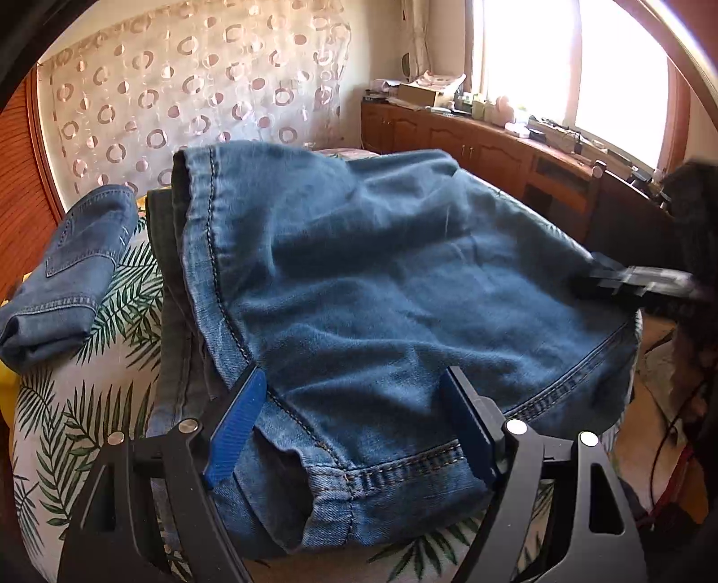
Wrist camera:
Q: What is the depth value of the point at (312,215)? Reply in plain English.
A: The camera is separated from the point at (312,215) by 0.15 m.
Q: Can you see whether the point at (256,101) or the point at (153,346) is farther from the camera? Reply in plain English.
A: Ranking the point at (256,101) and the point at (153,346) by depth, the farther comes out as the point at (256,101).
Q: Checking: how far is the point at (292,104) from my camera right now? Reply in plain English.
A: The camera sees the point at (292,104) at a depth of 1.53 m.
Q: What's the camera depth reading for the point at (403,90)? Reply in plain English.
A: The z-distance from the camera to the point at (403,90) is 1.41 m.
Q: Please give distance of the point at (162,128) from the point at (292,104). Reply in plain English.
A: From the point at (162,128) to the point at (292,104) it is 0.91 m.
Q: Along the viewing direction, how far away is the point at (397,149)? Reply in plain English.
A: The distance from the camera to the point at (397,149) is 1.68 m.
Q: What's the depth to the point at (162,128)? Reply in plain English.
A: The camera is separated from the point at (162,128) by 1.19 m.
